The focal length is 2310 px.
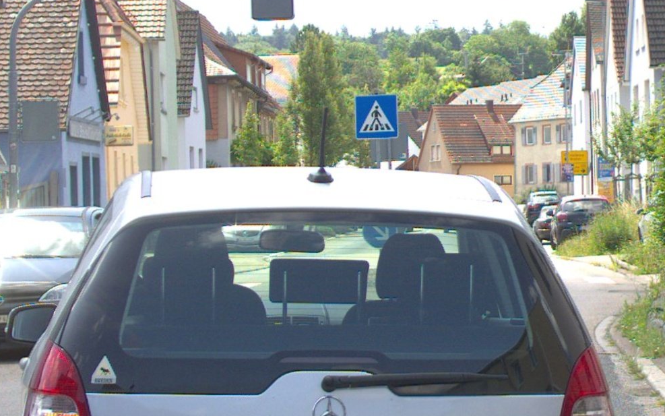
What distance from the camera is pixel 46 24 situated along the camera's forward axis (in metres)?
52.1

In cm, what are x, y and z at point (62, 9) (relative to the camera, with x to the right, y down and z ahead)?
(-607, -443, 5246)

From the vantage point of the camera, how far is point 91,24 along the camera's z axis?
171 ft

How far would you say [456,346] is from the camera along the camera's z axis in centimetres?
599

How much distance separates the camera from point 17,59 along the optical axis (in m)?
51.5

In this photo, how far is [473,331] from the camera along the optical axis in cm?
604

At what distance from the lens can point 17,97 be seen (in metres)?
50.8

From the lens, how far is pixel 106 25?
5406cm

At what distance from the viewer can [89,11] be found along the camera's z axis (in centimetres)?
5246

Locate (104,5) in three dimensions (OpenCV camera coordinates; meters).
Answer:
(-5.32, -4.70, 54.20)

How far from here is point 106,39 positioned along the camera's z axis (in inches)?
2130
